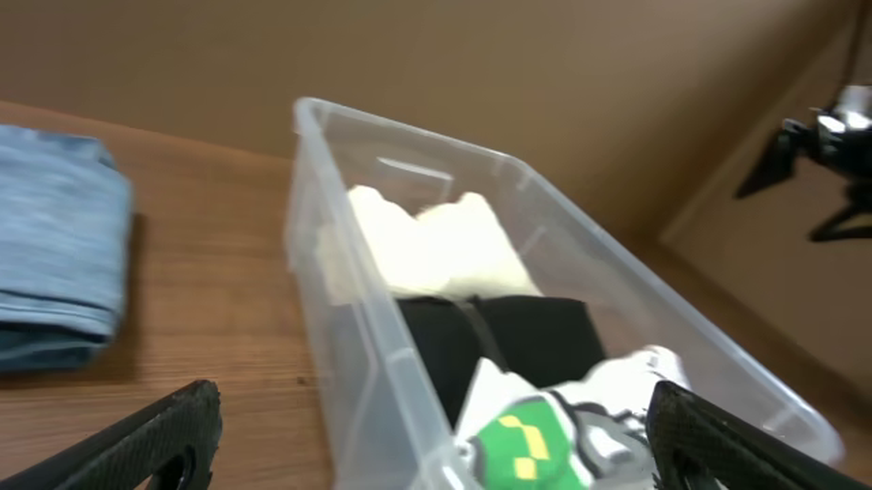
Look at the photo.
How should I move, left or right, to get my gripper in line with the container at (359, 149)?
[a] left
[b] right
a
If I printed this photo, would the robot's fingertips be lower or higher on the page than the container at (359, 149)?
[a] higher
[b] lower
b
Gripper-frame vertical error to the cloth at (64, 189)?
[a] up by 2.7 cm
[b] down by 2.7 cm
b
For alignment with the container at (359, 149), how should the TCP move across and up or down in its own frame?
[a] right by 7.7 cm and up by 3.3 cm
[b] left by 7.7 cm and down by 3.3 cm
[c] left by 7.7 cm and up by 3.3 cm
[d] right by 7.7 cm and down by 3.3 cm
b
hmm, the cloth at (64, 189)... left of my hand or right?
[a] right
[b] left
b
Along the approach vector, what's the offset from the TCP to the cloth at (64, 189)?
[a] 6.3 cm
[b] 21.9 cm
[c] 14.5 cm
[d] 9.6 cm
b
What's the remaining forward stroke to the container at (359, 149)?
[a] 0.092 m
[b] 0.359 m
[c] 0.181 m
b
